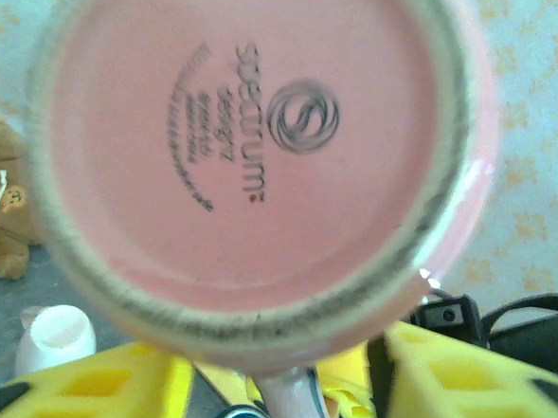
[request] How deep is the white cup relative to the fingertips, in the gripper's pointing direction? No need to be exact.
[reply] Around 21 centimeters.
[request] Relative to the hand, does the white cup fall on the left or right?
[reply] Left.
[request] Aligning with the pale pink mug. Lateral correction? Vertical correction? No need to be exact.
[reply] Left: 0 centimeters; up: 5 centimeters.
